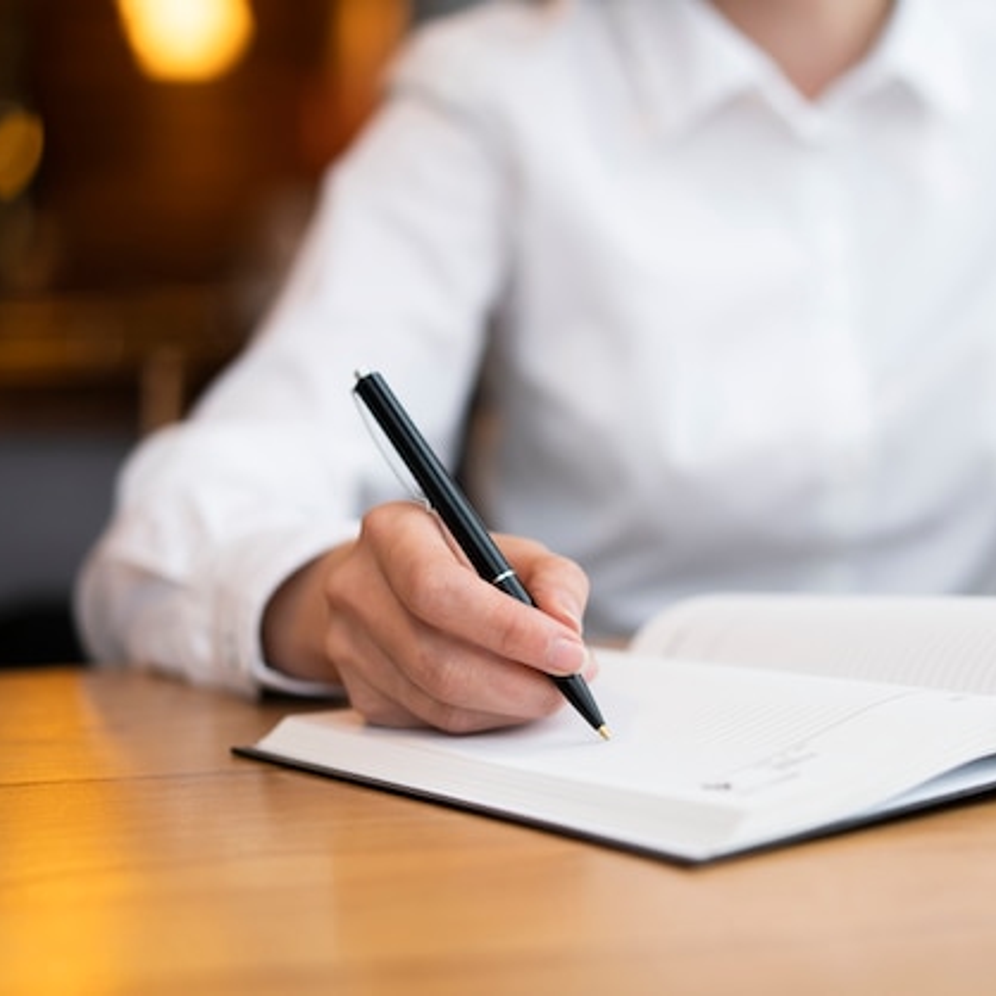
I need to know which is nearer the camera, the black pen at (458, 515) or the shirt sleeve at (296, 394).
It looks like the black pen is nearer.

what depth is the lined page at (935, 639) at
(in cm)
Roughly 84.7 cm.

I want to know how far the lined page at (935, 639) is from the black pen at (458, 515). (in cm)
Around 16.0 cm.

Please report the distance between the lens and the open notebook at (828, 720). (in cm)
About 74.4 cm.

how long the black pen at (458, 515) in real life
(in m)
around 0.126 m

